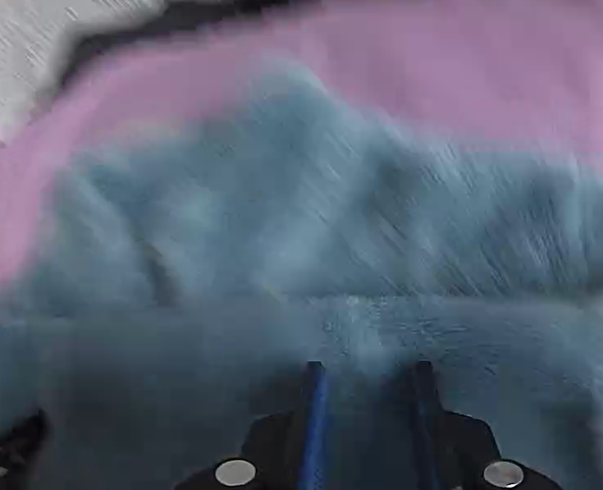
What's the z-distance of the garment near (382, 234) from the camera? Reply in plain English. The scene depth at the garment near (382, 234) is 0.165 metres.
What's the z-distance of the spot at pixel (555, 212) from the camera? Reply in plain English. The scene depth at the spot at pixel (555, 212) is 0.136 metres.
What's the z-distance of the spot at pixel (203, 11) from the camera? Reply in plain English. The scene depth at the spot at pixel (203, 11) is 0.430 metres.
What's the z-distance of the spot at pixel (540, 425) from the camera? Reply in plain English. The scene depth at the spot at pixel (540, 425) is 0.109 metres.
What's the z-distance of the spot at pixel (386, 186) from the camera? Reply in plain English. The scene depth at the spot at pixel (386, 186) is 0.169 metres.
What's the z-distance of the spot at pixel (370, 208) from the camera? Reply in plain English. The scene depth at the spot at pixel (370, 208) is 0.170 metres.
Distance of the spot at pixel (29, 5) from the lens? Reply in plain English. The depth of the spot at pixel (29, 5) is 0.426 metres.
